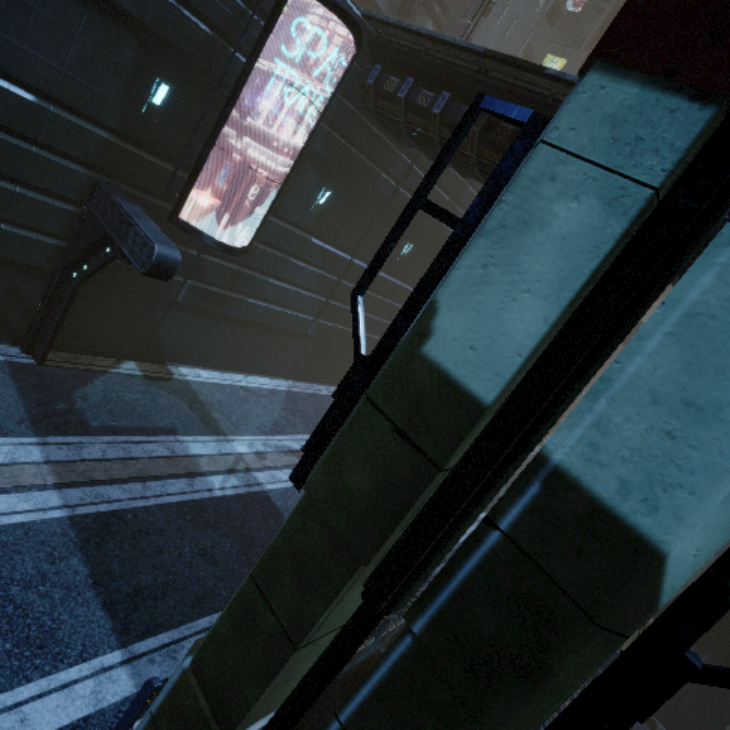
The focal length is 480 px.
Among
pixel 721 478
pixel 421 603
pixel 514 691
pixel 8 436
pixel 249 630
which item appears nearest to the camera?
pixel 721 478

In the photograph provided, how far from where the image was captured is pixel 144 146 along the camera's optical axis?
11.8 metres

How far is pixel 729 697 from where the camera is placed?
533 inches

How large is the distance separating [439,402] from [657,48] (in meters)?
2.33

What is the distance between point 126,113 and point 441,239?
13.8 metres

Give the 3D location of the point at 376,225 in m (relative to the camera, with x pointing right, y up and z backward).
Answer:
(0.46, 5.43, -18.56)

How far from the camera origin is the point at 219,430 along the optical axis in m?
14.4

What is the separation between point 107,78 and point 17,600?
1024 centimetres

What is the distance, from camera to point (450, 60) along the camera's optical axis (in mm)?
11905

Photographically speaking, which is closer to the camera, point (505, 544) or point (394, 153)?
point (505, 544)

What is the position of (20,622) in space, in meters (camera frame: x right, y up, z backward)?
(-5.11, -3.82, -7.19)

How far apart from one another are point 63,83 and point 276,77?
4991 mm

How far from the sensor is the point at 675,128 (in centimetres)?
253

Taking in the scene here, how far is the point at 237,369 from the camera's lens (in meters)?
18.4

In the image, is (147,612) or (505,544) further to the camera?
(147,612)

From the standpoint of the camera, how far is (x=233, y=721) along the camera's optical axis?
3.87 meters

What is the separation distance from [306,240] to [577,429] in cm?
1492

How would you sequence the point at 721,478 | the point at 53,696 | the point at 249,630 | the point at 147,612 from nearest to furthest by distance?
the point at 721,478 < the point at 249,630 < the point at 53,696 < the point at 147,612

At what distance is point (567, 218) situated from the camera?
279 cm

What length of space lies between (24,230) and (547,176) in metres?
12.2

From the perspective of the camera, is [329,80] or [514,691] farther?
[329,80]

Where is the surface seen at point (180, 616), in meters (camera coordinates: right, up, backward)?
(-3.32, -4.53, -8.72)

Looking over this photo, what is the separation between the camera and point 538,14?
3456 centimetres
